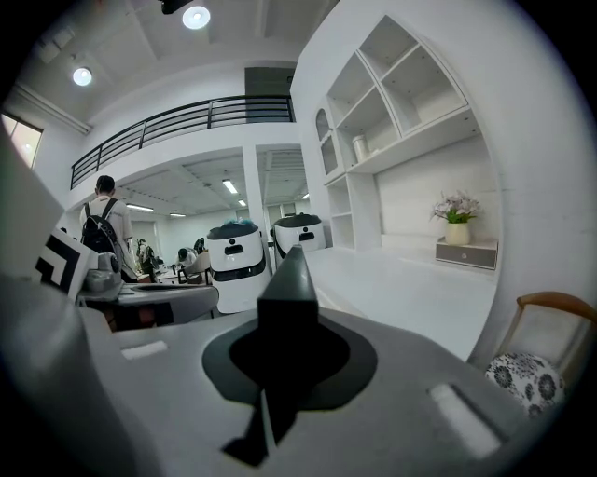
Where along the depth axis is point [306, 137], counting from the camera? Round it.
1.9 m.
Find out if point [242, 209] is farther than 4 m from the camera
Yes.
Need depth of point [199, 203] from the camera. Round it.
4.2 m.
